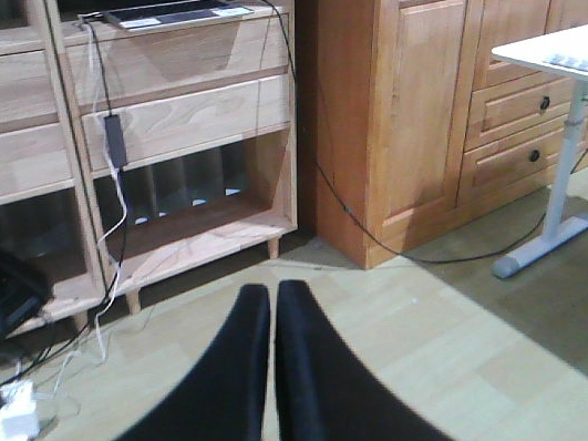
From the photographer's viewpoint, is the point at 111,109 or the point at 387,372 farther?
the point at 387,372

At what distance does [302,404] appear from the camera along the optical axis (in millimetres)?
76

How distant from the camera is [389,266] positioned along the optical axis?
1.707 metres

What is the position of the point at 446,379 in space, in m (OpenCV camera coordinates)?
(0.351, 0.365, 1.321)

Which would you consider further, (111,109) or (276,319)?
(111,109)

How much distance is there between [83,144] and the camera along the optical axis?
1204mm

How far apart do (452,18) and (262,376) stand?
1.525 meters

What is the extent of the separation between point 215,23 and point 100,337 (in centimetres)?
85.3

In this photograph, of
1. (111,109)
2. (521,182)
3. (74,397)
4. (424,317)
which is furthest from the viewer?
(521,182)

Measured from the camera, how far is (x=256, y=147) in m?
1.729

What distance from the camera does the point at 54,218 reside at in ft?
5.286

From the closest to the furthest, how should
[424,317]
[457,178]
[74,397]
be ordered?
[74,397], [424,317], [457,178]

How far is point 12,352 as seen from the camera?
55.04 inches

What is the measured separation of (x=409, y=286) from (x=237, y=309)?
1567 mm

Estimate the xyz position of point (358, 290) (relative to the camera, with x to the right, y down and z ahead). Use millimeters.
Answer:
(184, 202, 1605)

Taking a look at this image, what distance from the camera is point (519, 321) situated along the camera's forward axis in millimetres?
1487

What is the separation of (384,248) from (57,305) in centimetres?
93.5

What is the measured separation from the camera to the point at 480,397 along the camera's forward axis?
50.29 inches

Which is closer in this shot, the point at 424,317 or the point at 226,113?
the point at 226,113

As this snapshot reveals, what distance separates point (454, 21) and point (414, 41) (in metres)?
0.150

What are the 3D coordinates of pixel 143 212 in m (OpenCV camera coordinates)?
(-0.486, -0.026, 1.761)

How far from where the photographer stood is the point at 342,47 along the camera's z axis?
1423 millimetres

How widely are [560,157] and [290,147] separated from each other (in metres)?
0.780
